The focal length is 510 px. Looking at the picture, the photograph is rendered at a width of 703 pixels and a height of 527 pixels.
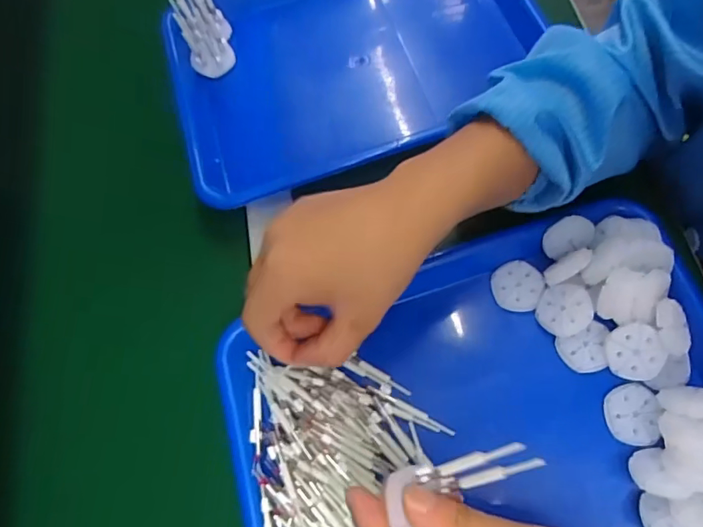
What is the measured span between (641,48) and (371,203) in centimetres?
20.3

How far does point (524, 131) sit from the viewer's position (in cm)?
30.5

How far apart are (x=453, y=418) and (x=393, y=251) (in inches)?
6.24

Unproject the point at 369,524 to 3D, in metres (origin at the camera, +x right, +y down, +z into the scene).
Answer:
(0.009, 0.123, 0.242)

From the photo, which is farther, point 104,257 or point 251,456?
point 104,257

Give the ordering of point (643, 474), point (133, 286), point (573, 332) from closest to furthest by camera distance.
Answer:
point (643, 474) < point (573, 332) < point (133, 286)

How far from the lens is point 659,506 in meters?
0.293

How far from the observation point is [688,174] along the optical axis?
350 mm

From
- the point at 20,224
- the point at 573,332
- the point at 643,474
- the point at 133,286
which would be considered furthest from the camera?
the point at 133,286

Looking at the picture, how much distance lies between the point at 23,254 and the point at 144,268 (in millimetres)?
143

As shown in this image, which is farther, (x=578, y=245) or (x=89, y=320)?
(x=89, y=320)

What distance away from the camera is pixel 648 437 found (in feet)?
1.041

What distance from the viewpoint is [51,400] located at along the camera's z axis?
74.9cm

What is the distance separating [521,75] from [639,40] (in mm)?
76

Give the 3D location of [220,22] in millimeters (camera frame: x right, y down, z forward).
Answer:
(-123, -231, 505)

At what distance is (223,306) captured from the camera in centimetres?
83.2

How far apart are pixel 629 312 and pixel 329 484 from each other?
0.743 ft

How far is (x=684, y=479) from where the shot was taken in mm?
282

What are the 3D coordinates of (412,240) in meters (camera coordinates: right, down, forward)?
(0.038, -0.014, 0.310)

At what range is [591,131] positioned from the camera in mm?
313

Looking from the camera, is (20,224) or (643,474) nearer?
(643,474)

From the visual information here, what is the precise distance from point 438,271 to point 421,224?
0.081 metres

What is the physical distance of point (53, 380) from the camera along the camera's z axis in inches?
29.63
